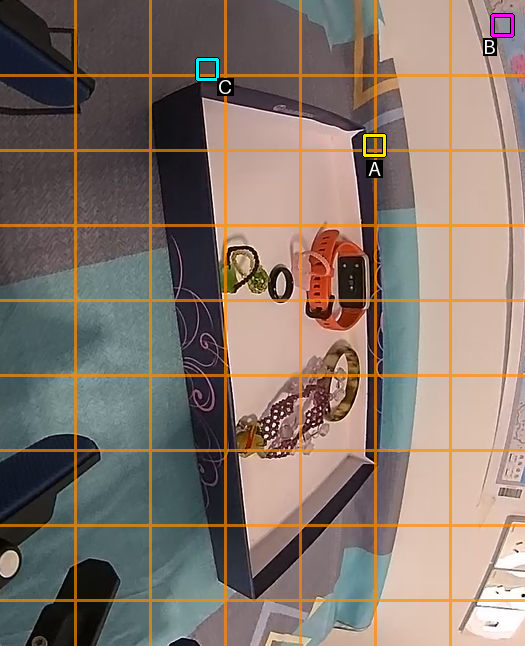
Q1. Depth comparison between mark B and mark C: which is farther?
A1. mark B

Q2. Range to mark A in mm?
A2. 342

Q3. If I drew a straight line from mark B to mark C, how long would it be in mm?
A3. 294

